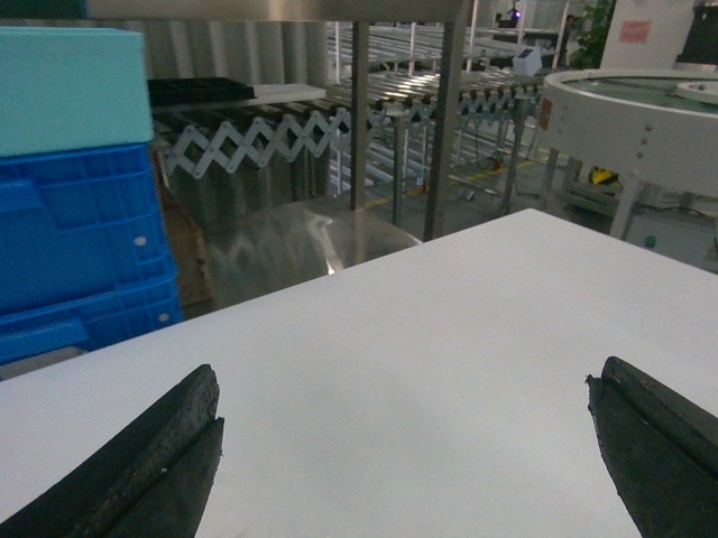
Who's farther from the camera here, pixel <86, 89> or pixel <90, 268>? pixel <90, 268>
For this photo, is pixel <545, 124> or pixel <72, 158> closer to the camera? pixel <72, 158>
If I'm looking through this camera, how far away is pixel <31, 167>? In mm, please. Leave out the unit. 435
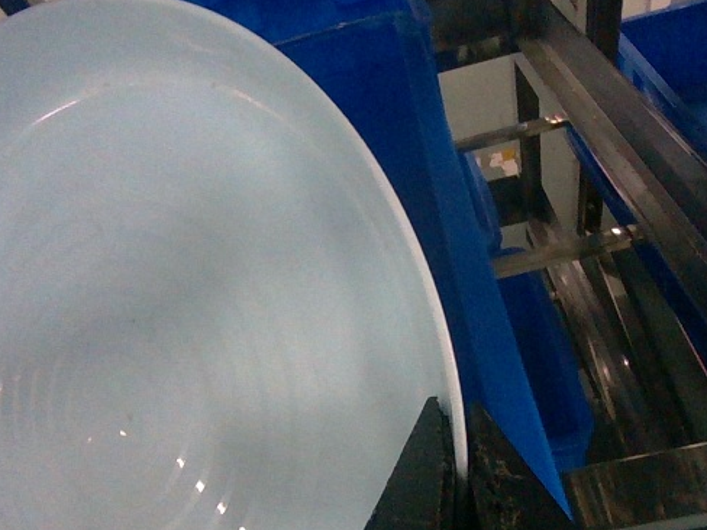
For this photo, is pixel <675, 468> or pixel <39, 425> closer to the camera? pixel <39, 425>
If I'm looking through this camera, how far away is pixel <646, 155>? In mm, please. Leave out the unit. 523
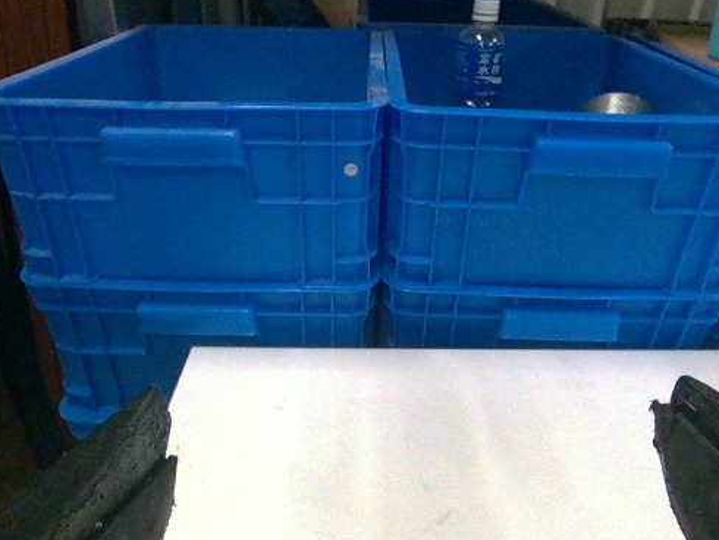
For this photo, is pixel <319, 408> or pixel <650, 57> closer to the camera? pixel <319, 408>
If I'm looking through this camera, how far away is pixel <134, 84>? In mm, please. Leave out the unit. 739
